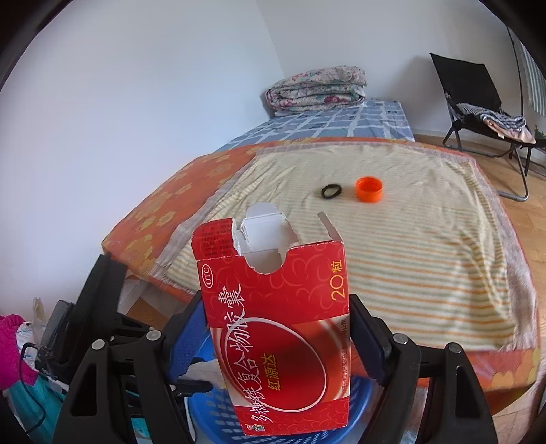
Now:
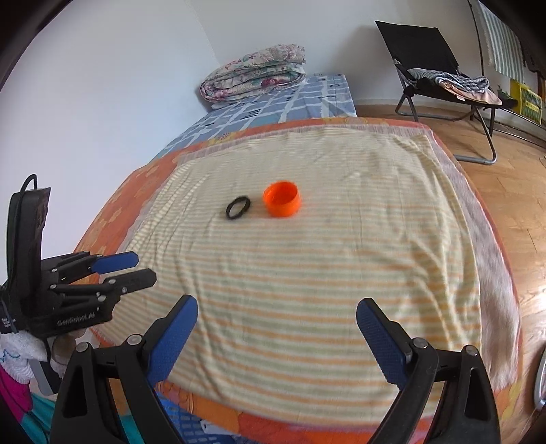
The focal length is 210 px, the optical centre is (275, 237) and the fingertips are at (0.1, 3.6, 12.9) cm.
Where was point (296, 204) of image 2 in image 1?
[379, 195]
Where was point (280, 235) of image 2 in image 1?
[368, 213]
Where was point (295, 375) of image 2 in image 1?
[386, 308]
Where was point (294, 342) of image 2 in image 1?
[385, 282]
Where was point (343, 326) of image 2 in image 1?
[420, 274]
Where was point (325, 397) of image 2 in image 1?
[408, 325]
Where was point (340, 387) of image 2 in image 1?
[419, 318]
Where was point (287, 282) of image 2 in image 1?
[378, 243]
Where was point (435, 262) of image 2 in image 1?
[476, 244]
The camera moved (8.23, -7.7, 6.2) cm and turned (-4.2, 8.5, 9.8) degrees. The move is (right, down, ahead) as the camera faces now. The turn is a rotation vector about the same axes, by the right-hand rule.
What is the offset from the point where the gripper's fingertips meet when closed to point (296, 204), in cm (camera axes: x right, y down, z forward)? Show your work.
In image 1: (379, 195)
Lens distortion: too large to triangulate
Depth by eye: about 26.1 cm
Right of the camera = (x - centre x) * depth / focal length = (296 - 275) * 26.1 / 210 = 2.6 cm
Down from the camera = (y - centre y) * depth / focal length = (204 - 237) * 26.1 / 210 = -4.1 cm
Offset = (right, down, depth) - fingertips = (2.6, -4.1, 26.1) - (0.1, 3.6, 12.9) = (2.5, -7.7, 13.2) cm
Between the fingers? no
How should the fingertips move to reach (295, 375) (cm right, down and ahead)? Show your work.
In image 1: (386, 308)
Lens distortion: too large to triangulate
Depth by eye: about 15.1 cm
Right of the camera: about 1.7 cm
Down from the camera: about 11.8 cm
Offset = (right, down, depth) - fingertips = (1.7, 11.8, 15.1) - (0.1, 3.6, 12.9) = (1.6, 8.2, 2.2) cm
Between the fingers? no
